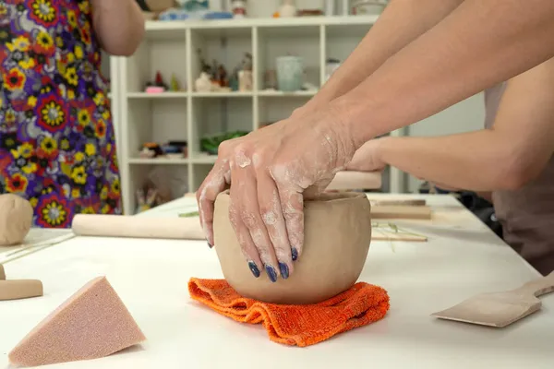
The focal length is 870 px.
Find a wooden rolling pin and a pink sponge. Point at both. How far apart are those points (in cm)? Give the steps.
Wooden rolling pin: at (138, 227), depth: about 136.8 cm
Pink sponge: at (80, 328), depth: about 88.6 cm
Gap across the image: about 8.2 cm
Depth gap = 136.8 - 88.6 = 48.2 cm
Straight-line distance = sqrt(gap across the image^2 + depth gap^2) = sqrt(8.2^2 + 48.2^2) = 48.9 cm
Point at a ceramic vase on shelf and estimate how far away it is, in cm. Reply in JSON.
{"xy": [290, 73], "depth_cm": 342.6}
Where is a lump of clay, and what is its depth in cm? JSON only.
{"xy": [317, 257], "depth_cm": 98.3}
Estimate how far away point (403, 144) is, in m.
1.687
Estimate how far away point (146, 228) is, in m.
1.367
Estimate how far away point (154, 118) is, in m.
3.966
